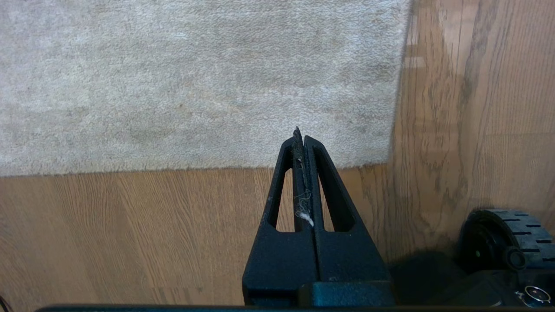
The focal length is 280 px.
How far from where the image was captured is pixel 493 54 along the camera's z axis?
15.98 inches

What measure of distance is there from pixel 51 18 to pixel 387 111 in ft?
1.700

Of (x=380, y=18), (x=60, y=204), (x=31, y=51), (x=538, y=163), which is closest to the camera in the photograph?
(x=380, y=18)

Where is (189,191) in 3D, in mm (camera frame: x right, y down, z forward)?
(-163, 54, 513)

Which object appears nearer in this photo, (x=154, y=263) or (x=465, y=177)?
(x=465, y=177)

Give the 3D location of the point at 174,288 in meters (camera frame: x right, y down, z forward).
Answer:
(-0.226, 0.276, 0.608)

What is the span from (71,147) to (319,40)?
1.488 feet

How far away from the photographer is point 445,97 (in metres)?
0.433

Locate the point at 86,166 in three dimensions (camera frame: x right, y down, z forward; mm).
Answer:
(-345, 8, 499)

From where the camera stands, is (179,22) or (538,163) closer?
(179,22)

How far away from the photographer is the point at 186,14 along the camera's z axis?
0.396 meters

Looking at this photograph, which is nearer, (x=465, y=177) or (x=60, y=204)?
(x=465, y=177)

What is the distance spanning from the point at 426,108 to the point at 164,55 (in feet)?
1.352

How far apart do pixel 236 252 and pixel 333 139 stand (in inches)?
11.91

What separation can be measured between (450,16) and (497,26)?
6.8 cm

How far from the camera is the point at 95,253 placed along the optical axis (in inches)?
23.09

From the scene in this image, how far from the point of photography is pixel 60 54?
426 mm

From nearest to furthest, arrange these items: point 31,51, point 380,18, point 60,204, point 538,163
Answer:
point 380,18 < point 31,51 < point 538,163 < point 60,204

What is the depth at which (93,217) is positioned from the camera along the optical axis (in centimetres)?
55.2

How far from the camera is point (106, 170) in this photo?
499 millimetres

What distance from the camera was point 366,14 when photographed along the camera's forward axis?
1.259 ft

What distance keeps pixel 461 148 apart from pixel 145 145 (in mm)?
530

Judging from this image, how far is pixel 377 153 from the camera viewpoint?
1.485 ft
